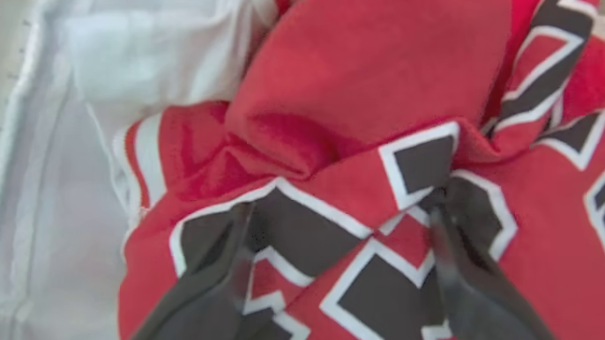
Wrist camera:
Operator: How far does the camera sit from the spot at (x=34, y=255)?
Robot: Close to 0.137 m.
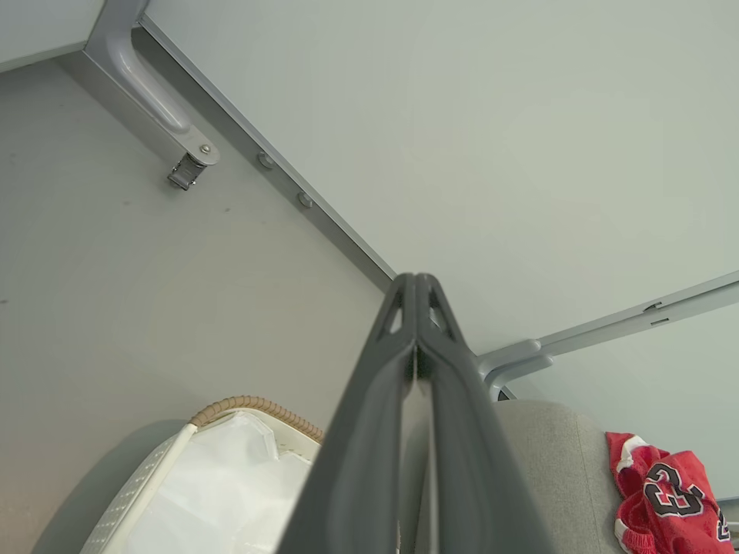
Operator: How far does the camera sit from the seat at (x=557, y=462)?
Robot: Close to 0.528 m.
